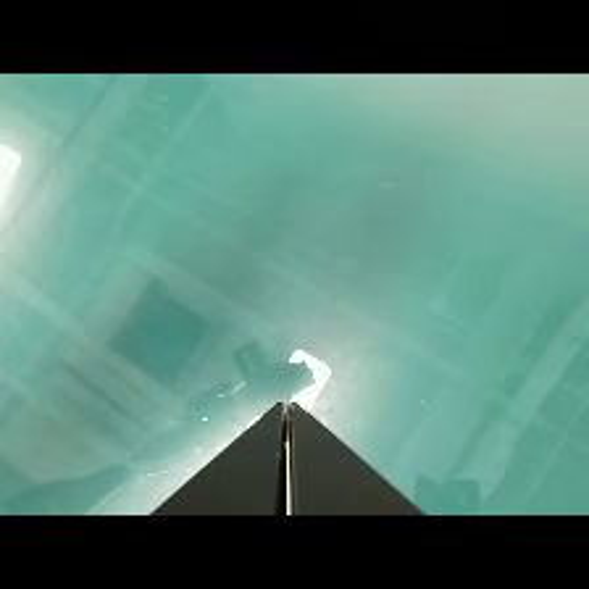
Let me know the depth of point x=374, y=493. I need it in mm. about 112 millimeters
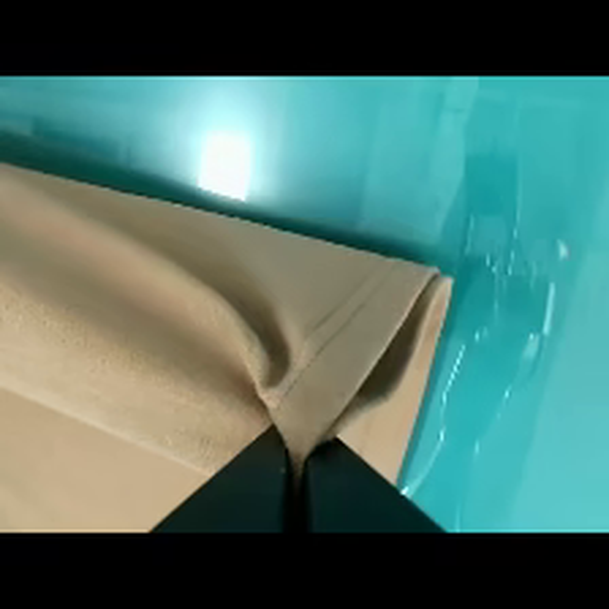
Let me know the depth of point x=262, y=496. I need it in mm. about 118 millimeters
